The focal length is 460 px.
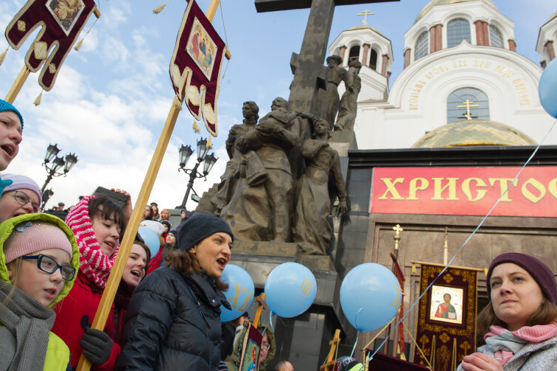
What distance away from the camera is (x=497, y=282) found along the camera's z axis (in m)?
2.18

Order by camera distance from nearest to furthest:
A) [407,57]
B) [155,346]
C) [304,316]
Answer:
[155,346], [304,316], [407,57]

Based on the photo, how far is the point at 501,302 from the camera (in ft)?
6.91

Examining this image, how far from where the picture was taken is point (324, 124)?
8.42 metres

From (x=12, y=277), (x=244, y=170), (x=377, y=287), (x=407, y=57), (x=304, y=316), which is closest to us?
(x=12, y=277)

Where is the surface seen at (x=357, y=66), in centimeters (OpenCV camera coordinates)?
(182, -272, 1047)

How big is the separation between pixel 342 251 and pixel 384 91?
77.9ft

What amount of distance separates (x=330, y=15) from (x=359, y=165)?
3282 millimetres

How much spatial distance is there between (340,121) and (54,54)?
7.10 m

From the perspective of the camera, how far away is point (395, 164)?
30.7 ft

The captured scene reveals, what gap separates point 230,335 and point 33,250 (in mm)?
2168

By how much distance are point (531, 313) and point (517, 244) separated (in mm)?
6678

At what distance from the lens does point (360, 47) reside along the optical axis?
32.9 m

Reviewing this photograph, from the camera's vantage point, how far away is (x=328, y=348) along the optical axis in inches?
240

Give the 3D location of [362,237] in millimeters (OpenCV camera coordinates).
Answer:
(1556, 973, 8556)

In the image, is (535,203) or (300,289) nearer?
(300,289)

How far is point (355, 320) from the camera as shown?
14.8 feet

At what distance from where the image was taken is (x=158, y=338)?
2.16 m

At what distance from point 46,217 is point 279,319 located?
4.47m

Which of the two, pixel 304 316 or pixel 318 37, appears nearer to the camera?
pixel 304 316

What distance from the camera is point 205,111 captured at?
140 inches

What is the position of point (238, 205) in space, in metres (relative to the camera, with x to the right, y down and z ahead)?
(-0.64, 0.32, 7.29)
